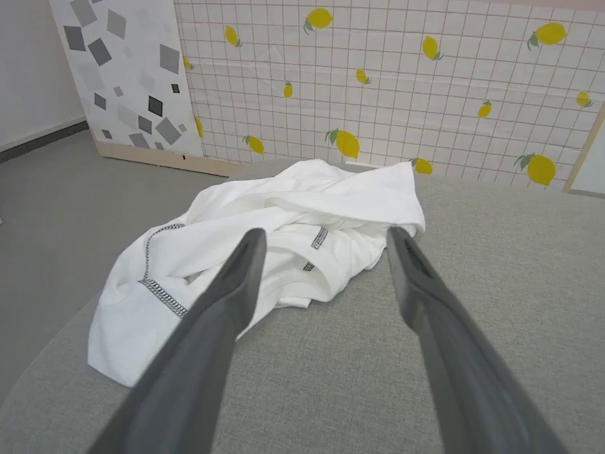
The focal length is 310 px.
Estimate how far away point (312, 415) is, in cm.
20.5
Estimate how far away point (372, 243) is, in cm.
31.1
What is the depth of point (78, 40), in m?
1.07
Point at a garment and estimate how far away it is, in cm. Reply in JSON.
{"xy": [325, 209], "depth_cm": 29.9}
